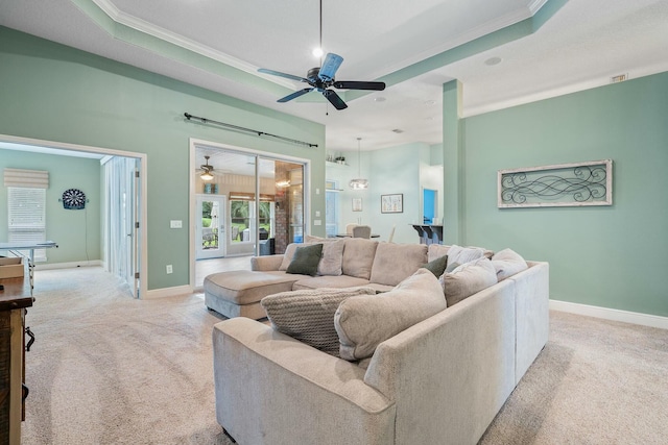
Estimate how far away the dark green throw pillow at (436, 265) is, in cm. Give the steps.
Endpoints: (447, 255), (433, 274)
True size: about 20.1 cm
Size in pixels = sqrt((447 - 433)^2 + (274 - 255)^2) = 24 px
Focal length: about 310 px
Distance = focal length * true size / size in pixels = 310 * 20.1 / 24 = 259.6 cm
